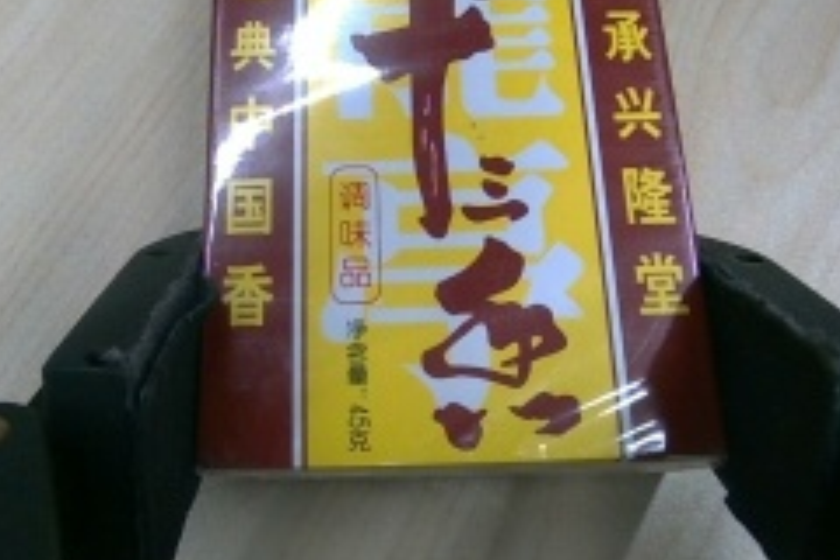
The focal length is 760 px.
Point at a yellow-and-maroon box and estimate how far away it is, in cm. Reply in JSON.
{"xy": [456, 323], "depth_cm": 7.8}
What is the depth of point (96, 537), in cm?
6.5
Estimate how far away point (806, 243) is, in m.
0.114
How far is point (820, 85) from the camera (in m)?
0.121
